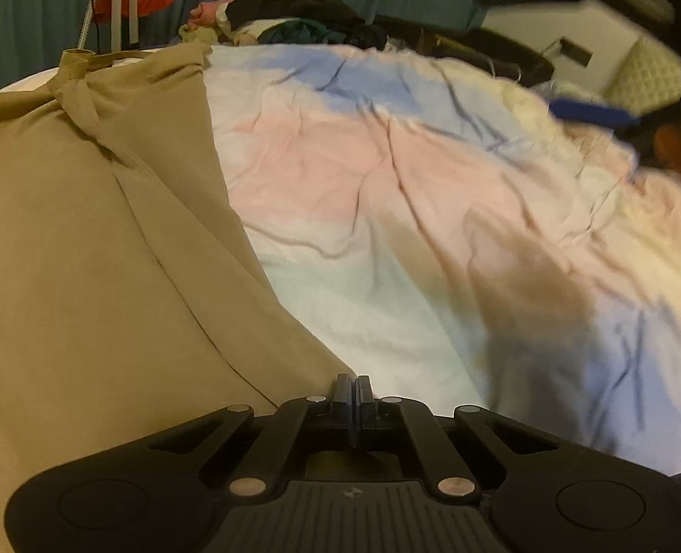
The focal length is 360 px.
What's the depth to the duvet at x=398, y=213? A rough figure will do. Don't use digits. Answer null if you can't see it. Answer: twenty-seven centimetres
What depth does the camera see the plain tan garment at x=87, y=252 at? A rough figure will do. Don't use digits. Answer null if you can't see it. Answer: seventeen centimetres
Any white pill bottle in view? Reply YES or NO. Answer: NO
